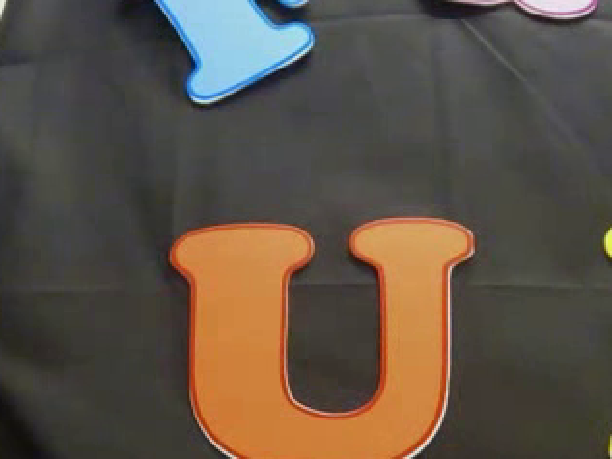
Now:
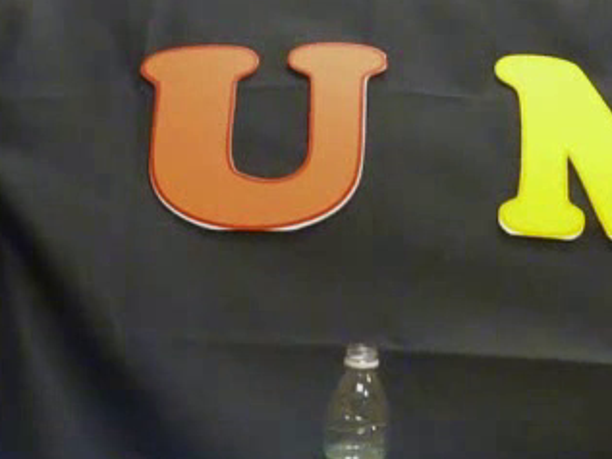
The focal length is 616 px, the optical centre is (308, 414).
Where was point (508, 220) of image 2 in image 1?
out of view
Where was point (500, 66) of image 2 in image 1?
[611, 239]
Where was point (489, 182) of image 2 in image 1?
[598, 402]
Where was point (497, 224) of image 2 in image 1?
[607, 457]
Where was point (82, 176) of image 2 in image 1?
[111, 398]
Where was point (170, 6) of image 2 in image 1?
[200, 162]
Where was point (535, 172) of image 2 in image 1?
out of view
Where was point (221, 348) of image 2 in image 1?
out of view
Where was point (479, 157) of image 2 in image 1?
[586, 368]
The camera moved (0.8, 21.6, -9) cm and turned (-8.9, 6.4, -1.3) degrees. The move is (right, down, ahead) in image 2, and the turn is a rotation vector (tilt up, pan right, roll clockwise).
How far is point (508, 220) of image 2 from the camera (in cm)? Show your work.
In image 1: out of view, so can't triangulate
Depth by eye ≈ 66.5 cm
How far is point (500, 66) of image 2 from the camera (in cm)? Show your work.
In image 1: (611, 239)
Lens distortion: too large to triangulate
Depth by eye ≈ 61.7 cm
